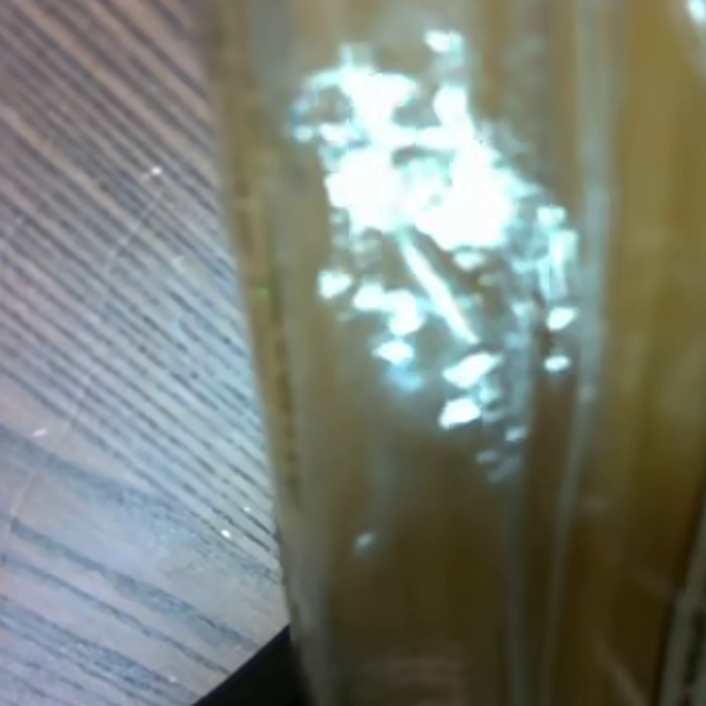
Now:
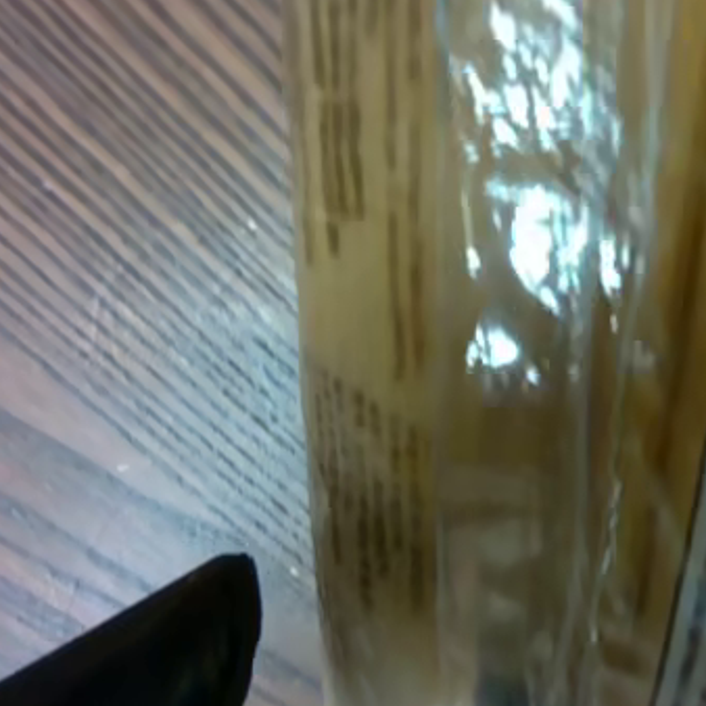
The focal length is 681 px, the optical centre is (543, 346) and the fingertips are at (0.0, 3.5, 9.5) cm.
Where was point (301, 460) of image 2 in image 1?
[226, 417]
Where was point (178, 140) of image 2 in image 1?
[69, 81]
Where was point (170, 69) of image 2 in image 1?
[53, 3]
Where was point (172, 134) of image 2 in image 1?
[62, 74]
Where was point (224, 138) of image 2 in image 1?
[118, 77]
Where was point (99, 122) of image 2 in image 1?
out of view
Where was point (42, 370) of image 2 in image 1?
out of view
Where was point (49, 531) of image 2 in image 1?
out of view
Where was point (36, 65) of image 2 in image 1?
out of view
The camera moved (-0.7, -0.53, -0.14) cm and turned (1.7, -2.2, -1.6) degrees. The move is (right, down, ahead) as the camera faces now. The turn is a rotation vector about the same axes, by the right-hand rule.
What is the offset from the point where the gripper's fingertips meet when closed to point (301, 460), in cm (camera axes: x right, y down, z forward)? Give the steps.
Match in image 1: (226, 417)
Lens distortion: small
Corrected for the turn = (226, 417) rotated by (-1.7, 2.2, 1.6) degrees = (254, 428)
Shift in x = 254 − 301 = -47 px
Pixels from centre = 254 − 543 = -289 px
Depth = (focal length × move right − pixels from centre × move ahead) ÷ shift = (681 × (-0.7) − (-289) × (-0.14)) ÷ (-47) = (-476.7 − 40.46) ÷ (-47) = -517.16 ÷ (-47) = 11.0 cm
Right of the camera = (x − centre x) × depth ÷ focal length = (301 − 543) × 11.0 ÷ 681 = -3.9 cm
Down from the camera = (y − centre y) × depth ÷ focal length = (460 − 346) × 11.0 ÷ 681 = 1.8 cm
Offset = (right, down, depth) − fingertips = (-3.9, 1.8, 11.0) − (0.0, 3.5, 9.5) = (-3.9, -1.7, 1.5) cm
Would the fingertips close on that exact spot? no
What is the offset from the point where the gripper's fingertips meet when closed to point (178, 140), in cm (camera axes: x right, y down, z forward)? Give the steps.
Match in image 1: (69, 81)
Lens distortion: small
Corrected for the turn = (69, 81) rotated by (-1.7, 2.2, 1.6) degrees = (119, 98)
Shift in x = 119 − 178 = -59 px
Pixels from centre = 119 − 543 = -424 px
Depth = (focal length × move right − pixels from centre × move ahead) ÷ shift = (681 × (-0.7) − (-424) × (-0.14)) ÷ (-59) = (-476.7 − 59.36) ÷ (-59) = -536.06 ÷ (-59) = 9.1 cm
Right of the camera = (x − centre x) × depth ÷ focal length = (178 − 543) × 9.1 ÷ 681 = -4.9 cm
Down from the camera = (y − centre y) × depth ÷ focal length = (140 − 346) × 9.1 ÷ 681 = -2.8 cm
Offset = (right, down, depth) − fingertips = (-4.9, -2.8, 9.1) − (0.0, 3.5, 9.5) = (-4.9, -6.3, -0.4) cm
Would the fingertips close on that exact spot? no
